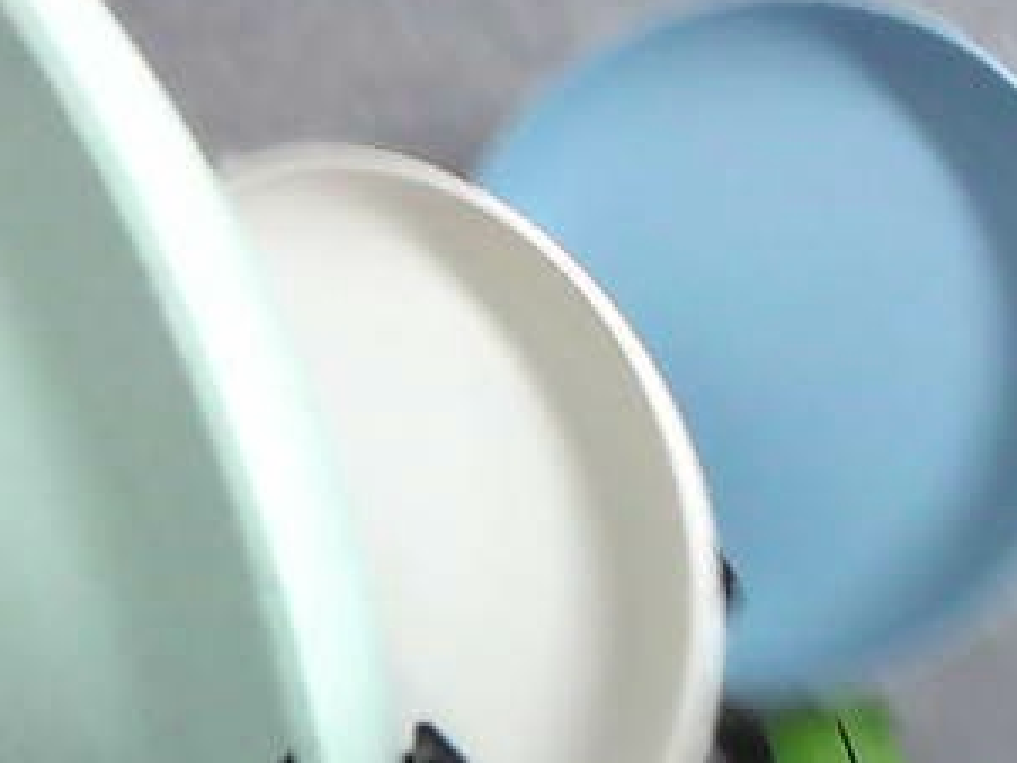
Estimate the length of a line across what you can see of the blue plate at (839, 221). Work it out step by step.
Real size ≈ 17.6 cm
Opposite edges: (699, 8), (990, 602)
Size in pixels = √((990 - 699)² + (602 - 8)²) = 661 px
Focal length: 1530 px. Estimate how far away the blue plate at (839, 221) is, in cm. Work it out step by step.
Depth = focal length × real size / size in pixels = 1530 × 17.6 / 661 = 40.7 cm
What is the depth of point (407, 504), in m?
0.357
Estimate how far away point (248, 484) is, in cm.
9.6
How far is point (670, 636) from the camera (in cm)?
30.2
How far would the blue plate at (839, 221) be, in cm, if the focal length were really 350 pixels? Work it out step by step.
Depth = focal length × real size / size in pixels = 350 × 17.6 / 661 = 9.3 cm
